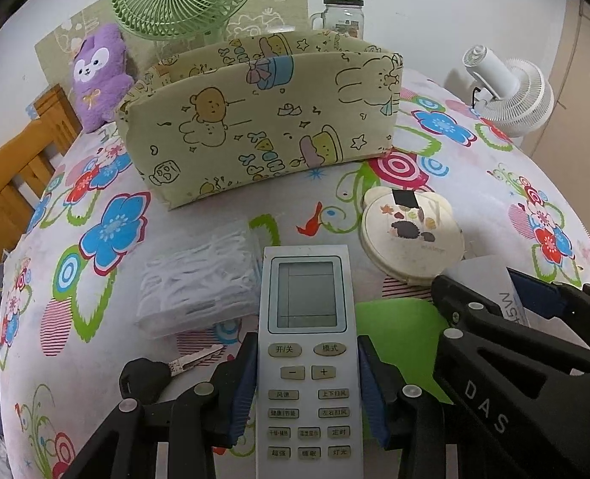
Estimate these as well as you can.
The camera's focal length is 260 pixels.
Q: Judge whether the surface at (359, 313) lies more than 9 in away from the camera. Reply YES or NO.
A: NO.
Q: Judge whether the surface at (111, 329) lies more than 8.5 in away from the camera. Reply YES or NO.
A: NO.
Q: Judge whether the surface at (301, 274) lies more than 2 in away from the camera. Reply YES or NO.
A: YES.
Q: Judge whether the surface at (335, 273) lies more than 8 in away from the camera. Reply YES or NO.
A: NO.
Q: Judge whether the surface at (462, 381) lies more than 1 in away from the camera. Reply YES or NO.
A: YES.
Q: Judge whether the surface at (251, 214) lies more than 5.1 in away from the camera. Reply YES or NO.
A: YES.
